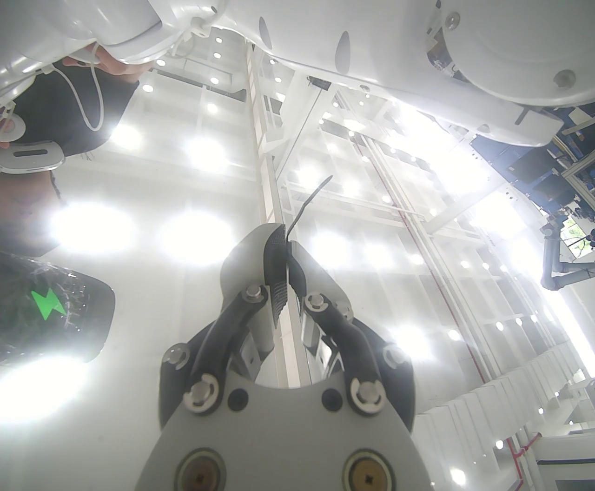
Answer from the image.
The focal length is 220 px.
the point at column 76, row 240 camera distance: 2354 millimeters
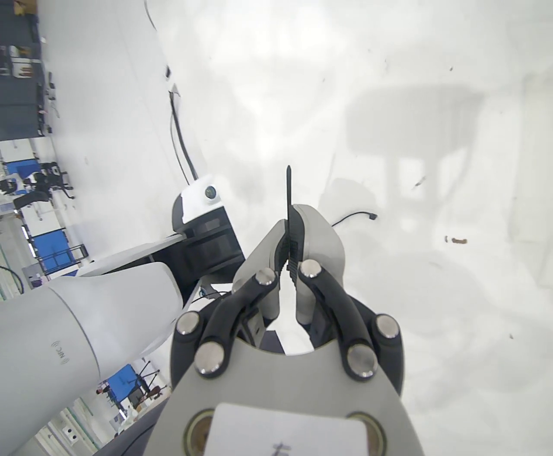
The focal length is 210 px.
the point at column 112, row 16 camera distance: 1454 millimeters
